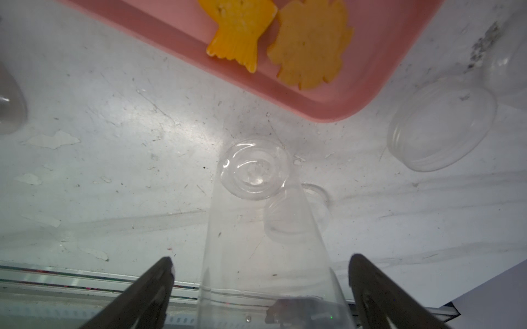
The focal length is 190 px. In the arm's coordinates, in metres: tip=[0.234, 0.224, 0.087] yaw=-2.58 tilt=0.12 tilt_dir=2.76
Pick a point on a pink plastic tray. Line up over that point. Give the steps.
Pink plastic tray: pixel (313, 111)
Where the gripper would land: (255, 173)
Error right in the picture ≈ 0.039 m
Error up in the picture ≈ 0.055 m
Picture right, in the arm's axes = (cos(yaw), sin(yaw)) = (cos(-2.58), sin(-2.58)) = (-0.846, -0.533)
Picture up, in the arm's axes = (-sin(yaw), cos(yaw)) = (0.533, -0.846)
Move = error right × picture right + error up × picture up = 0.039 × (-0.846, -0.533) + 0.055 × (0.533, -0.846) = (-0.004, -0.067) m
Goal = tip + move = (0.234, 0.224) + (-0.004, -0.067) = (0.230, 0.157) m
Length of the move = √((-0.004)² + (-0.067)²) = 0.067 m
Already lined up (within 0.02 m)? 0.067 ≥ 0.02, so no
